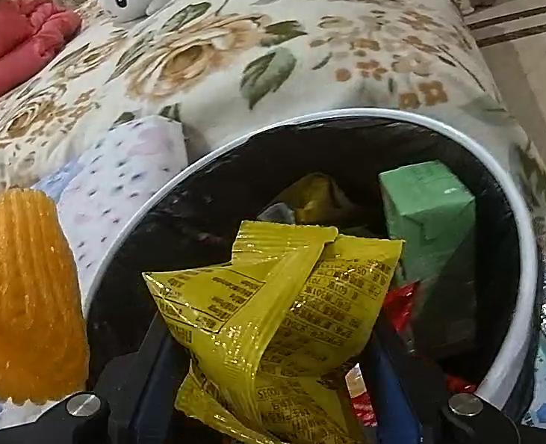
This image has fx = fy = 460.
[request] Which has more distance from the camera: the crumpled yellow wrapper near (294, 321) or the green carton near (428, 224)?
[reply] The green carton.
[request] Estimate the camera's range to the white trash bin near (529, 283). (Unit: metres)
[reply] 0.130 metres.
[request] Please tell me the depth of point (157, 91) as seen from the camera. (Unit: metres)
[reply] 0.477 metres.
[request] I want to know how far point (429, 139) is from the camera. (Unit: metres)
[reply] 0.206 metres.
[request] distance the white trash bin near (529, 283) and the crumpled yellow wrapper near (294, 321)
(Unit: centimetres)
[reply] 8.2 centimetres.
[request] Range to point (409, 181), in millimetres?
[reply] 199 millimetres.
